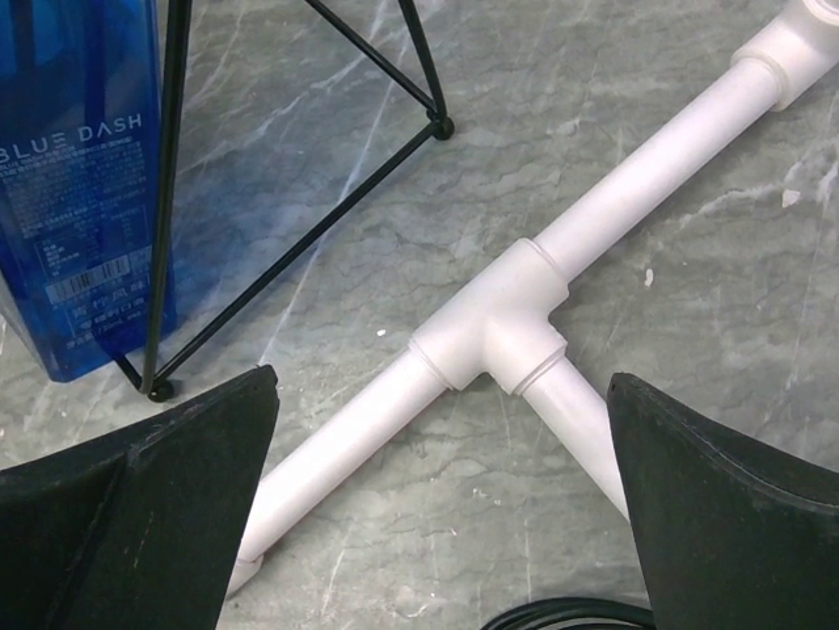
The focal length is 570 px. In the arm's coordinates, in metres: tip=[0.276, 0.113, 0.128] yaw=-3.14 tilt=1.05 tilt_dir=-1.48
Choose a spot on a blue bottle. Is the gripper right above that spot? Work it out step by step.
Blue bottle: pixel (28, 72)
Where the gripper would land: (490, 396)
Offset right in the image ≈ -0.106 m
Offset up in the image ≈ 0.080 m
Image right, in the arm's axes = (cos(yaw), sin(yaw)) = (cos(-3.14), sin(-3.14)) = (-1.000, -0.002)
Image up, in the arm's axes = (-sin(yaw), cos(yaw)) = (0.002, -1.000)
Move = offset right · image right + offset up · image up = -0.106 · (-1.000, -0.002) + 0.080 · (0.002, -1.000) = (0.106, -0.080) m
New position = tip + move = (0.276, 0.113) + (0.106, -0.080) = (0.382, 0.033) m
Length of the move = √(0.106² + (-0.080)²) = 0.133 m
Lined up (within 0.02 m)? 0.133 ≥ 0.02, so no
